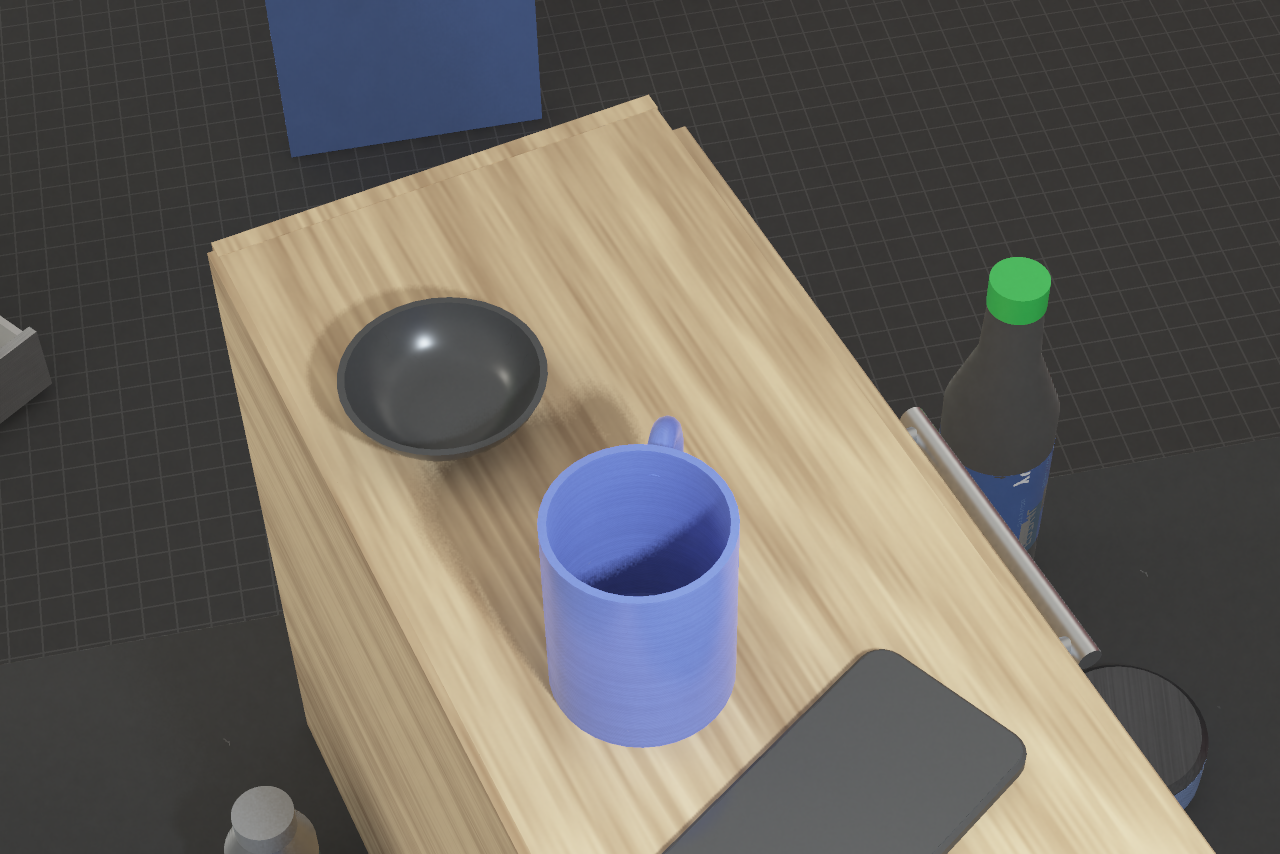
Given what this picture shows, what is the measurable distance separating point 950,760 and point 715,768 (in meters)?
0.083

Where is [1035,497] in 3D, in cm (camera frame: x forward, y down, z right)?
(130.1, 3.7, 20.9)

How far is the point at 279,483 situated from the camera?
3.571 ft

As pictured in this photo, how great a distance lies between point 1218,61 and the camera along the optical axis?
3.052 meters

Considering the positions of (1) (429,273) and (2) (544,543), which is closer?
(2) (544,543)

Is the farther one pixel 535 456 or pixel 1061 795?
pixel 535 456

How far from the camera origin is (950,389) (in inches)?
50.11

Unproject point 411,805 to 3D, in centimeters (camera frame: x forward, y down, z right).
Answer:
(105.9, 16.3, -9.8)

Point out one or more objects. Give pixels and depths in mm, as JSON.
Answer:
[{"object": "mug", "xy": [640, 549], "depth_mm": 902}]

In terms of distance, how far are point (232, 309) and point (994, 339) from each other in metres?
0.395

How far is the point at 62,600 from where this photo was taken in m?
2.544

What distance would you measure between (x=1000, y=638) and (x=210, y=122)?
2.243 m

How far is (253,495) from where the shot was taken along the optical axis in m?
2.630

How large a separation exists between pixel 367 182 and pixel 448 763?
206.8 cm

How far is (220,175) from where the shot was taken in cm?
294.8

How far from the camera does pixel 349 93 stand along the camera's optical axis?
290.4 centimetres

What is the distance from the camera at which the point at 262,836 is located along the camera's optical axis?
1.164m

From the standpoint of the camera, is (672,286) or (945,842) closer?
(945,842)
